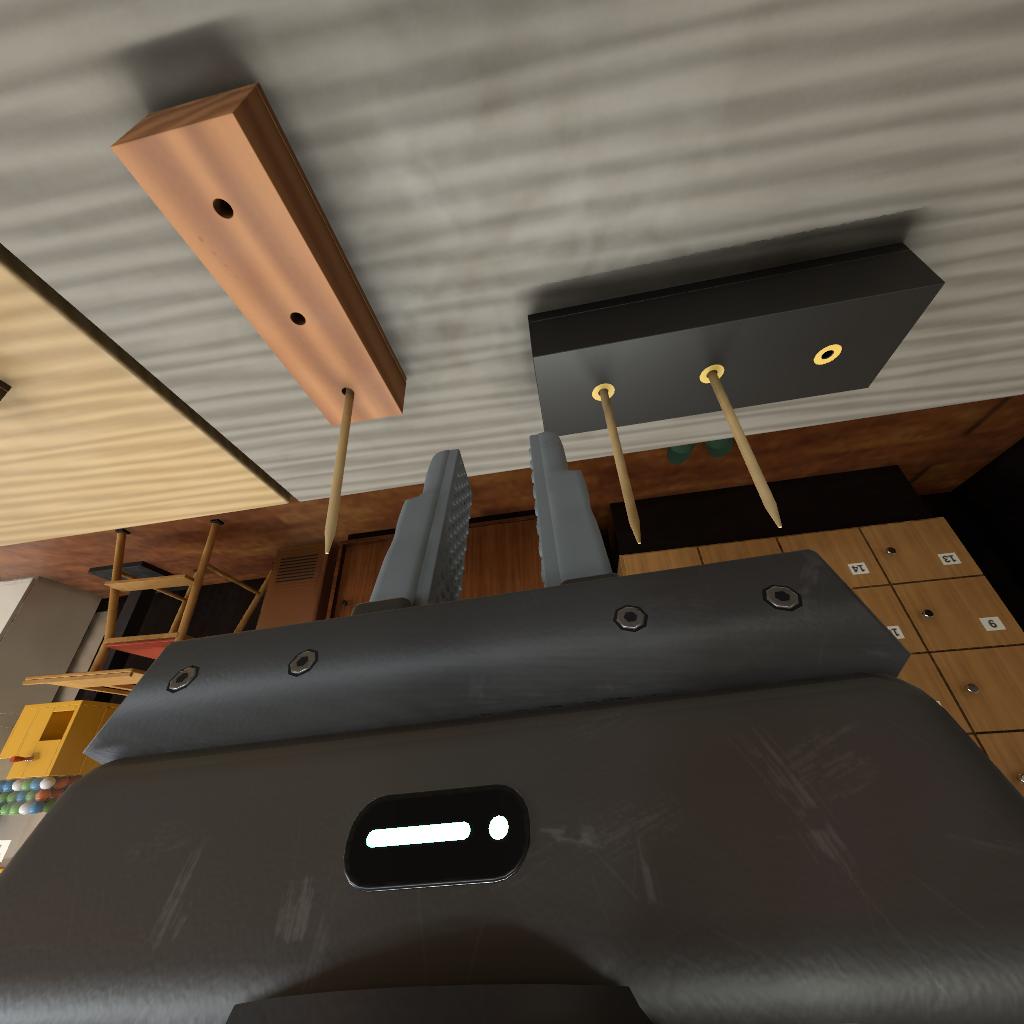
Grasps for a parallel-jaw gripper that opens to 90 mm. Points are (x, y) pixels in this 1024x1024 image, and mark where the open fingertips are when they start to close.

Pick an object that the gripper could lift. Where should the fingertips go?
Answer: [[749, 486], [766, 456]]

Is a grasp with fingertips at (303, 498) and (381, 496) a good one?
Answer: No

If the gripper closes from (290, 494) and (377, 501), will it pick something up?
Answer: No

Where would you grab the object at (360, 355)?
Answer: [[300, 471], [363, 520]]

